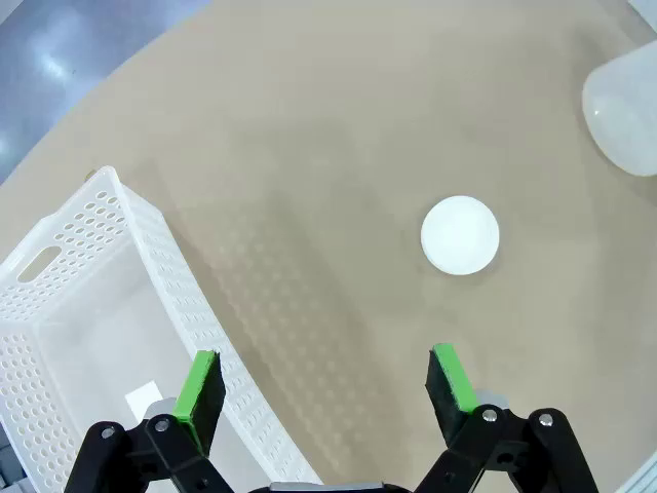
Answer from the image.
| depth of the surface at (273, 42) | 0.28 m |
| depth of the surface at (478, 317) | 0.24 m |
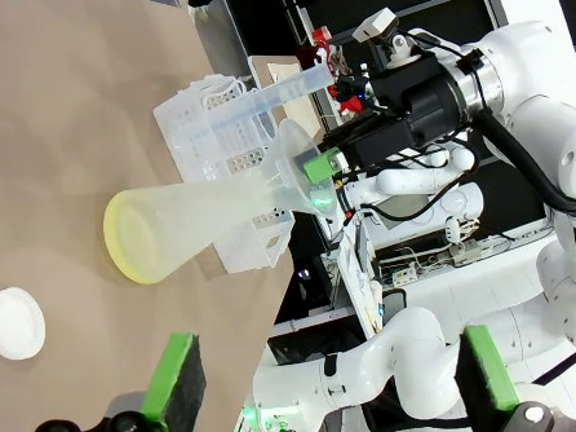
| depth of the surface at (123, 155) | 0.53 m |
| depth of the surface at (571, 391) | 2.49 m |
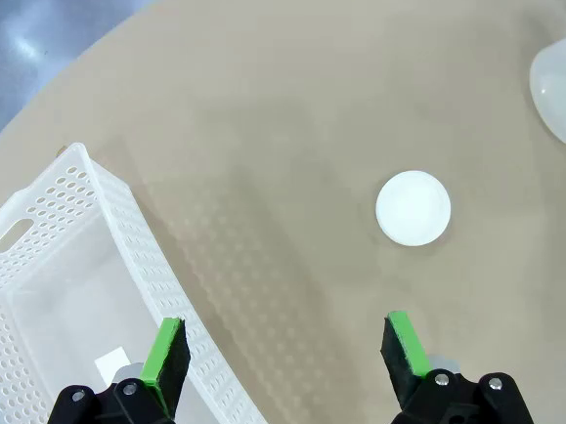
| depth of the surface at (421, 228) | 0.24 m |
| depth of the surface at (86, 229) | 0.27 m |
